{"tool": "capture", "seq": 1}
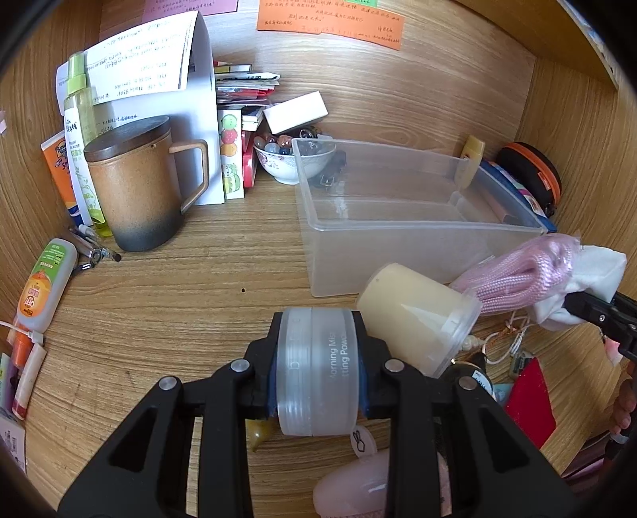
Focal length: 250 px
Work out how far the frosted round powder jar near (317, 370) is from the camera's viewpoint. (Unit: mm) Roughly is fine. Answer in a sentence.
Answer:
It's about 78 mm away.
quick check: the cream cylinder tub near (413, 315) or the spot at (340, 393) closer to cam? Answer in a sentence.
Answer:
That would be the spot at (340, 393).
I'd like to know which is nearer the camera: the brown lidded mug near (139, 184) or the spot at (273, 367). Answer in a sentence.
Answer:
It's the spot at (273, 367).
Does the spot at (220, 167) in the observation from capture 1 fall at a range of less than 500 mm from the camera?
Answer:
yep
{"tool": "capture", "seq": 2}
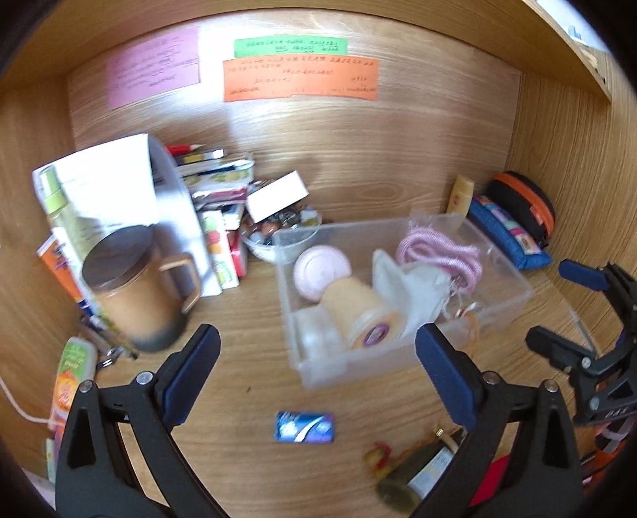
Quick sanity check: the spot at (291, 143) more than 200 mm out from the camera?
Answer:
yep
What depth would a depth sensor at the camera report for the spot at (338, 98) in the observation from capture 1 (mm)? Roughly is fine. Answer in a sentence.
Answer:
I'd estimate 306 mm.
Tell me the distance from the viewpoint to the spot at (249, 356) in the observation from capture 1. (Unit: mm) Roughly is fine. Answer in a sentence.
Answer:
It's roughly 85 mm from the lens.
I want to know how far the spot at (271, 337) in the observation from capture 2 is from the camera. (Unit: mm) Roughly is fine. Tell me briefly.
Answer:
Estimated at 247 mm.
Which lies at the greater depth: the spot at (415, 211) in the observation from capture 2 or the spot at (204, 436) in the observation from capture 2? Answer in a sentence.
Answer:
The spot at (415, 211) in the observation from capture 2 sits farther back.
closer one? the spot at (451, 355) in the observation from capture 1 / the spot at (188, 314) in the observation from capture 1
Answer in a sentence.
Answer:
The spot at (451, 355) in the observation from capture 1 is the nearer one.
